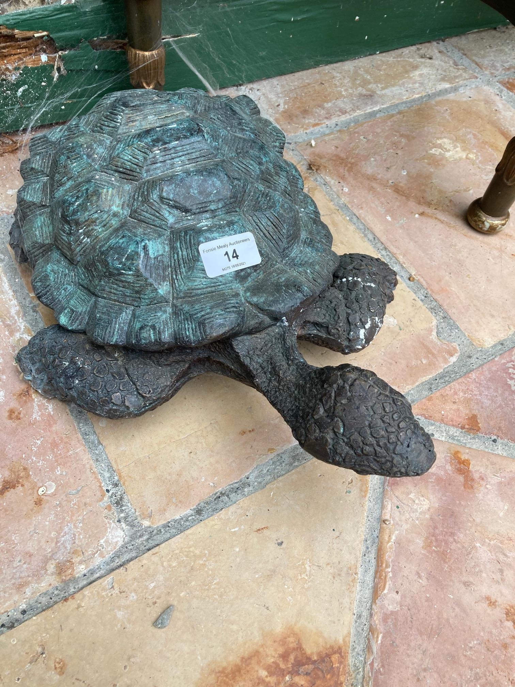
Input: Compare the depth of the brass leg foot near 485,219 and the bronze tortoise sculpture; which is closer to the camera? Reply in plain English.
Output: The nearer one is the bronze tortoise sculpture.
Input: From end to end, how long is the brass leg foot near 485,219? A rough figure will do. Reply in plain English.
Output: I'd guess 45 mm.
